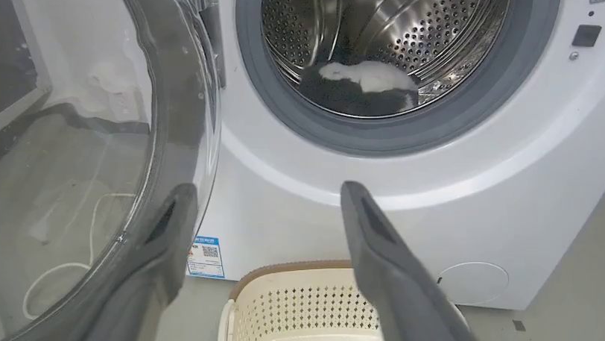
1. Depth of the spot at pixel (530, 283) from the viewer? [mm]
597
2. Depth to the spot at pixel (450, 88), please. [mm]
519
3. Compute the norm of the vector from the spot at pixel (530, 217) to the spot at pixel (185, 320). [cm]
57.1
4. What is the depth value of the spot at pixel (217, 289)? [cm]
68.9
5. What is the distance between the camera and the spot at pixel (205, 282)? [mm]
699
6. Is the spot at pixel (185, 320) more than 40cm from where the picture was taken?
Yes
